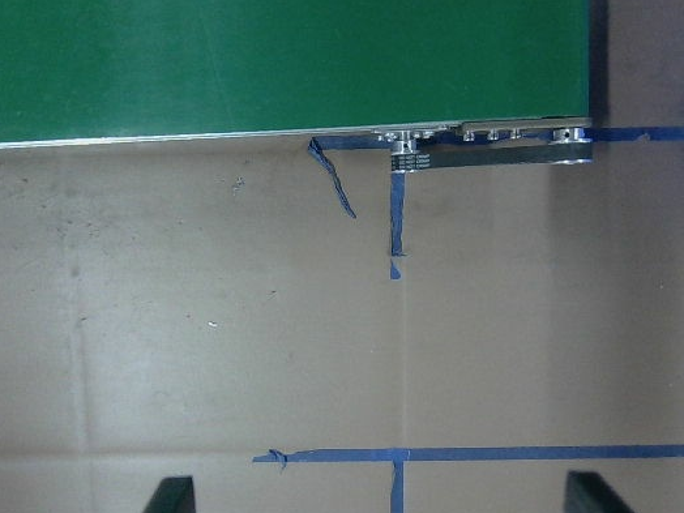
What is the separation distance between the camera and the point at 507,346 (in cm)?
46.1

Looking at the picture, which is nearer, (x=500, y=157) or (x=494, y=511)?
(x=500, y=157)

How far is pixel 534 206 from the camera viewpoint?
0.451m

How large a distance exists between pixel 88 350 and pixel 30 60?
8.41 inches

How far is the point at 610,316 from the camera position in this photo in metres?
0.458

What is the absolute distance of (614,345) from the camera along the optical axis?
460mm

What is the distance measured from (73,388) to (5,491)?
0.343ft

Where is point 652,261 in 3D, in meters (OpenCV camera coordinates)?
(0.230, 0.004, 0.454)

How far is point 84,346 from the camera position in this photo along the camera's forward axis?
1.521 feet

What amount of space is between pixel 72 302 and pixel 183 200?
0.384 feet

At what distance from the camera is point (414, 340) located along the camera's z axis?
46.1cm

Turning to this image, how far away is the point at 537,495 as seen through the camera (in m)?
0.471

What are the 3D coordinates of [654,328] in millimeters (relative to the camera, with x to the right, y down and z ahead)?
(235, 54, 459)

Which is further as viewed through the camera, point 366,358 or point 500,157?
point 366,358

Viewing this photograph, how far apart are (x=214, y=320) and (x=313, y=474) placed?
14.4 cm

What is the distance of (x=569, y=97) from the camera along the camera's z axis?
1.216 ft

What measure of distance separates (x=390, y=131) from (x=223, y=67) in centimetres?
11.0

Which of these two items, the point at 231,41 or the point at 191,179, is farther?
the point at 191,179

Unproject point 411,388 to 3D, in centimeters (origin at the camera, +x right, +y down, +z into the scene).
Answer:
(5.3, 10.1, 46.4)

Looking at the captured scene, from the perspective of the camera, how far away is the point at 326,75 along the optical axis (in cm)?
37.4

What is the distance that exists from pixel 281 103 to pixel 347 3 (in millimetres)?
72
